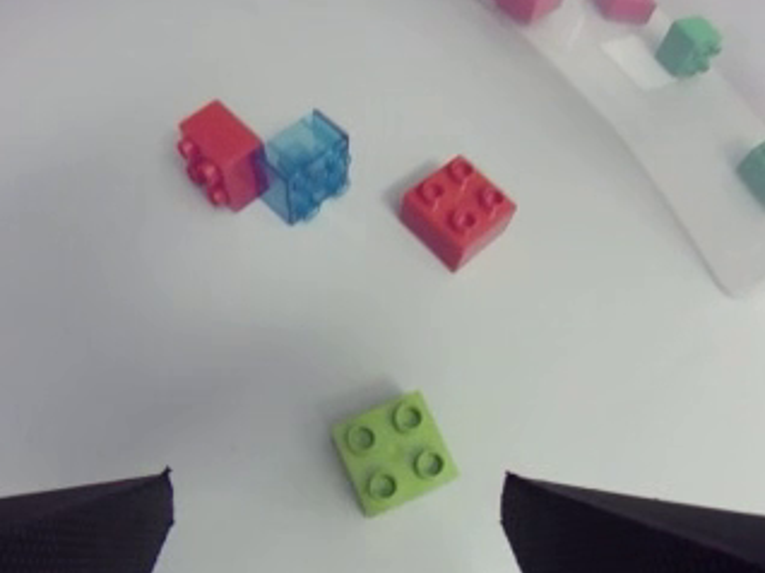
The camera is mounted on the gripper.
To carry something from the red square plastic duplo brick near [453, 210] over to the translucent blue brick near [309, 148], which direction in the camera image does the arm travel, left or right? left
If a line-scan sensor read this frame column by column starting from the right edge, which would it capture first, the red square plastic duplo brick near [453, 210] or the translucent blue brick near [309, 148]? the red square plastic duplo brick
